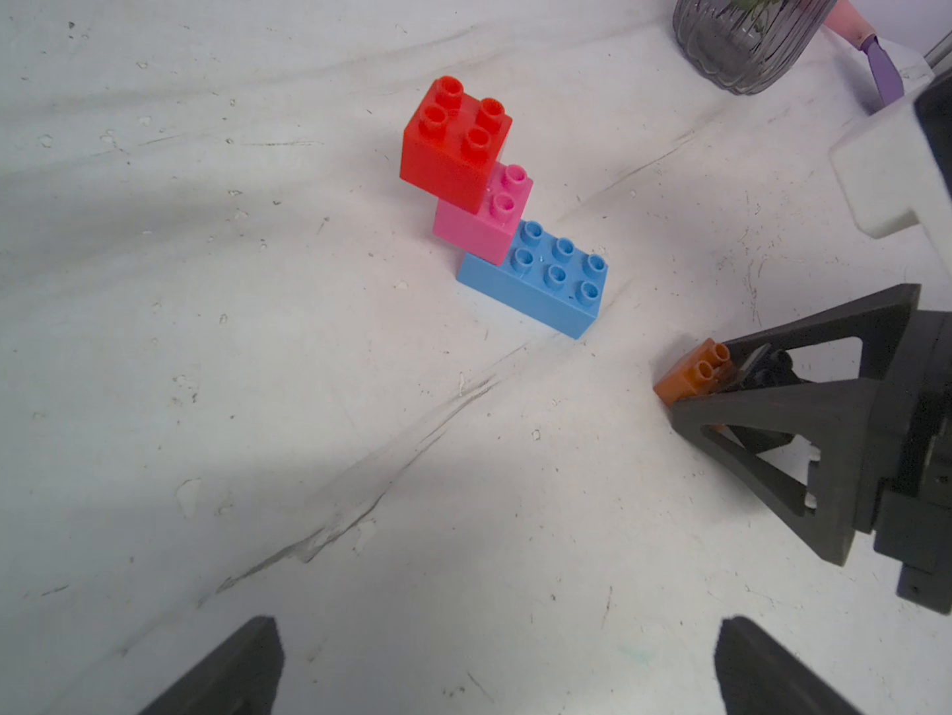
Check whether the pink square plastic brick at 482,232 sits less than 70 millimetres away from the jaw tips. (yes/no)
Answer:
no
How far is the longer blue brick at 547,279 from the end effector fingertips?
Answer:
138 millimetres
